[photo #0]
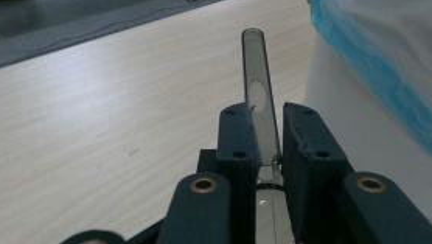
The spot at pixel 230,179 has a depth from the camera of 3.1 in.
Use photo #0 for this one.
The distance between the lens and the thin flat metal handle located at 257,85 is 5.5 in.
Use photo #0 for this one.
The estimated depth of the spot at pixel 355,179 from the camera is 2.8 in.
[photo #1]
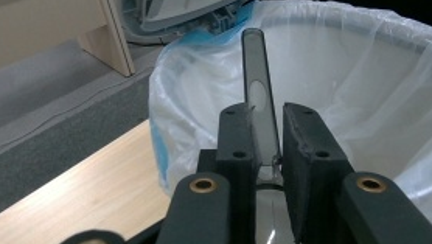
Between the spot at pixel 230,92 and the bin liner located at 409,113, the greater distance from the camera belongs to the spot at pixel 230,92.
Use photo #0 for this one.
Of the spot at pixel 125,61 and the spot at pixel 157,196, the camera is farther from the spot at pixel 125,61.
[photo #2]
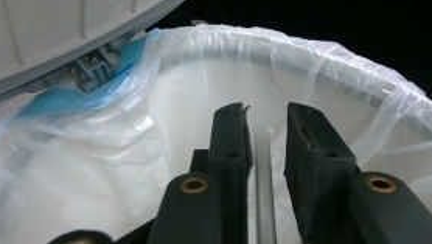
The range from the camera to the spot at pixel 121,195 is 9.3 in.
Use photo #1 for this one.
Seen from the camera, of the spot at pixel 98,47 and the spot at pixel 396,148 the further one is the spot at pixel 98,47.
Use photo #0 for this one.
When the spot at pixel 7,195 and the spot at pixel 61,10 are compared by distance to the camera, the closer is the spot at pixel 7,195.
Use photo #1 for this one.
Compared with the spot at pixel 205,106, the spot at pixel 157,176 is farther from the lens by 7.5 in.
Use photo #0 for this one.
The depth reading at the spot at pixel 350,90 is 9.6 in.
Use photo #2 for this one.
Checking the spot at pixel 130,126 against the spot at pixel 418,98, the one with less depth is the spot at pixel 418,98.
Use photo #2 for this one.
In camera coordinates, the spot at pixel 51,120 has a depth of 7.2 in.
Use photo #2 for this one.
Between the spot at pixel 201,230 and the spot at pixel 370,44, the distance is 25.2 in.
